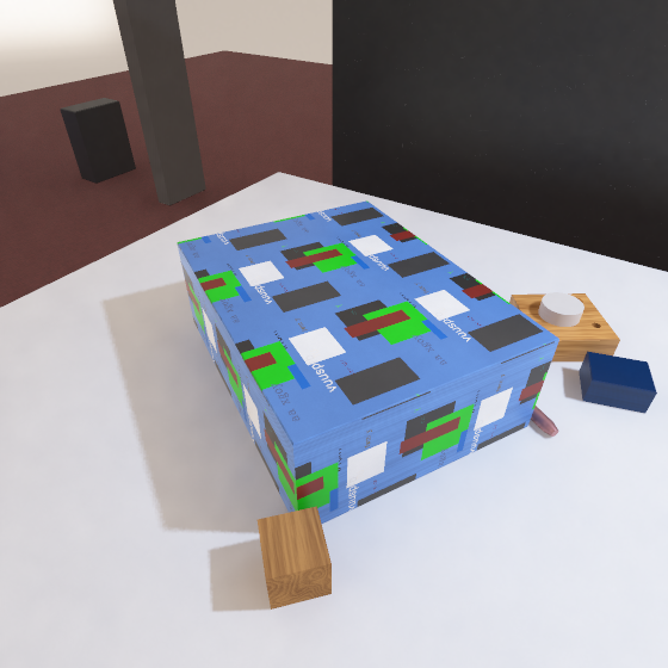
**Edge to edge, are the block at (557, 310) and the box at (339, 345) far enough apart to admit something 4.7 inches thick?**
No.

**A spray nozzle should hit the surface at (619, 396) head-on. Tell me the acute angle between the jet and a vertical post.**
90°.

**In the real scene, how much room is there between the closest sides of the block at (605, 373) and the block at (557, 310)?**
0.5 inches.

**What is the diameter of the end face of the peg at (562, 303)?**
1.4 inches.

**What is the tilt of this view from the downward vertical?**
52°.

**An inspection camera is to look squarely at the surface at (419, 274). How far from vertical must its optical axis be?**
0°.

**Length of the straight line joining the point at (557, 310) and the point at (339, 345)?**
8.9 inches.

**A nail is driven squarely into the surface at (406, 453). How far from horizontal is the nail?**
0°.

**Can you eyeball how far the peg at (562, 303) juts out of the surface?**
0.5 inches.

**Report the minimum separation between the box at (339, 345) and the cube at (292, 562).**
0.2 inches.

